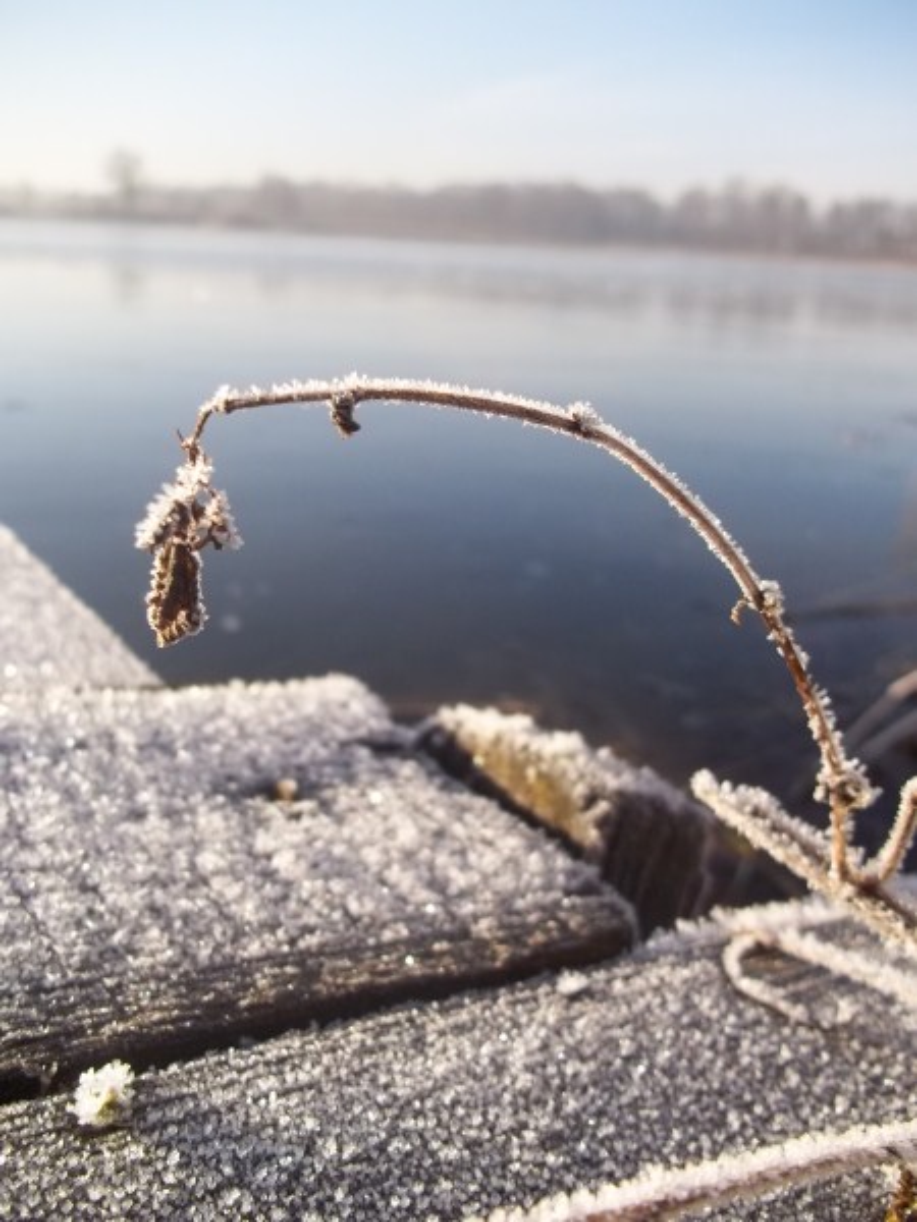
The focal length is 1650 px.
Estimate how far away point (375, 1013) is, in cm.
37.0
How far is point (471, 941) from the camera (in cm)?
39.2
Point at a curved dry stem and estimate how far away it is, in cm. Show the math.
Location: (661, 479)
Edge pixels: (227, 387), (869, 785)
Size in the image = √((869 - 227)² + (785 - 387)²) = 755 px
Actual size ≈ 14.2 cm
Distance = focal length × actual size / size in the image = 1650 × 14.2 / 755 = 31.0 cm
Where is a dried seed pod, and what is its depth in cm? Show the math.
Location: (176, 593)
Edge pixels: (172, 644), (178, 540)
Size in the image = √((178 - 172)² + (644 - 540)²) = 104 px
Actual size ≈ 2.0 cm
Distance = focal length × actual size / size in the image = 1650 × 2.0 / 104 = 31.7 cm
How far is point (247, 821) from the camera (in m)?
0.425
